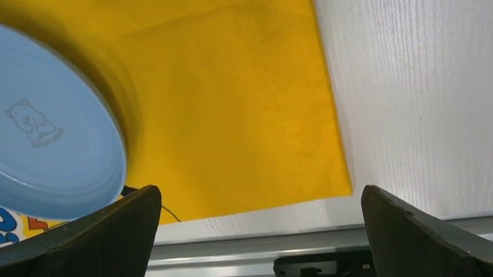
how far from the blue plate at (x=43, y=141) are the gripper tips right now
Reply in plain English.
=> It measures 26.2 cm.
